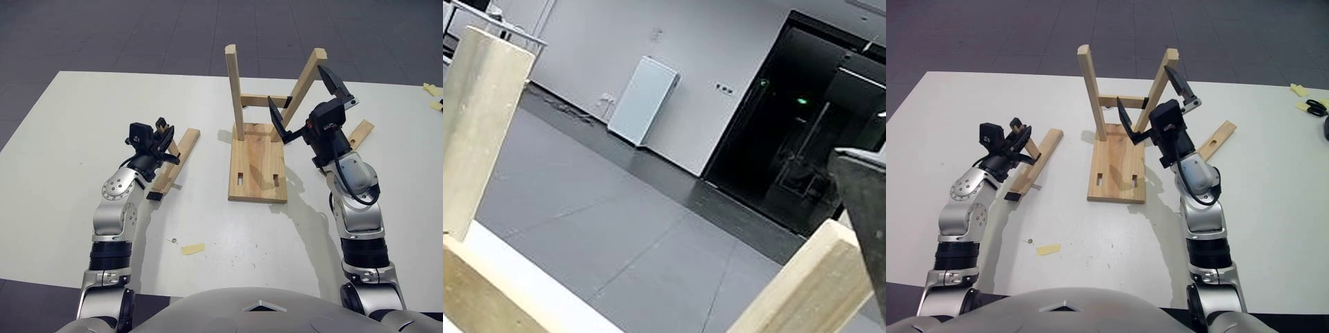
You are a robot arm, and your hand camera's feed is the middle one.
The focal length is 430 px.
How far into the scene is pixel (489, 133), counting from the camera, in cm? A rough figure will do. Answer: It's 20 centimetres away.
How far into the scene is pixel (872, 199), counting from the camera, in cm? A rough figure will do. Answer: It's 8 centimetres away.
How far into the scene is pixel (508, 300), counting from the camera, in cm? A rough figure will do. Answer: It's 18 centimetres away.
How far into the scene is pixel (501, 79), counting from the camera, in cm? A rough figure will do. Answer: It's 19 centimetres away.
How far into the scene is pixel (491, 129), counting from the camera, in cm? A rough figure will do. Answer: It's 20 centimetres away.
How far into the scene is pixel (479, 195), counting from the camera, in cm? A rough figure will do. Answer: It's 21 centimetres away.
